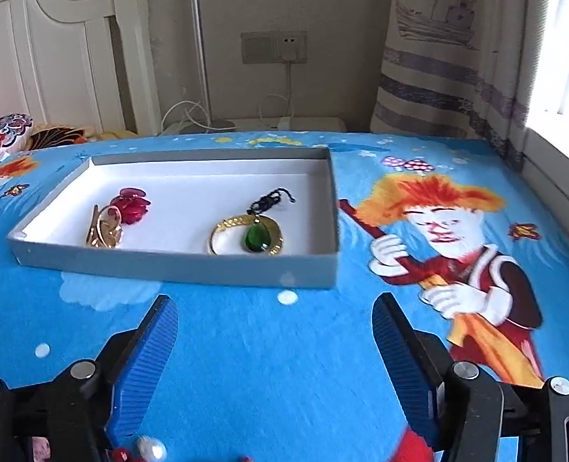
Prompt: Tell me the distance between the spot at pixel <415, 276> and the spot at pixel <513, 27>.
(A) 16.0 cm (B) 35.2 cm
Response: B

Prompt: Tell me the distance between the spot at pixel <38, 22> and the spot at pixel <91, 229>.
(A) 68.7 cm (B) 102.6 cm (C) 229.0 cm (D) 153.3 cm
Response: B

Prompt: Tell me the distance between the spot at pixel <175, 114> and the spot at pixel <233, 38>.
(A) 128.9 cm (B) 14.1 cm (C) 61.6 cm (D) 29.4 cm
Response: D

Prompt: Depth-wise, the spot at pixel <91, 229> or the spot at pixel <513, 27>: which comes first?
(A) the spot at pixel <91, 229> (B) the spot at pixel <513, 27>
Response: A

